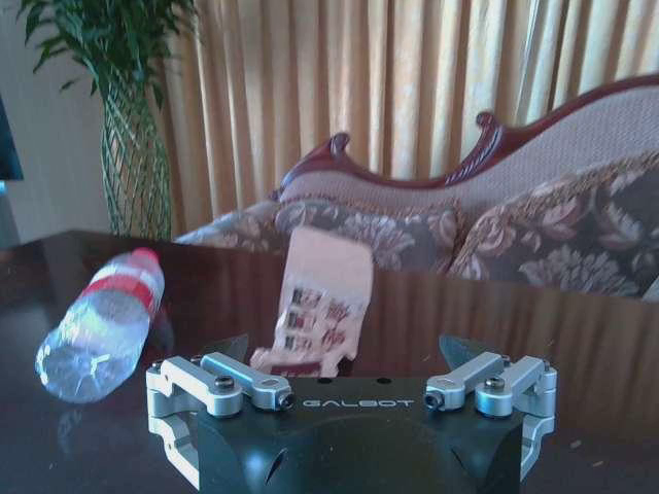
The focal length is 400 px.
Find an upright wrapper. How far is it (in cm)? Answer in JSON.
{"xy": [320, 310], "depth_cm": 32.0}
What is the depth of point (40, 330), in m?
0.379
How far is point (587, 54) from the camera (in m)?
1.733
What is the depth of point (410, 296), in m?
0.422
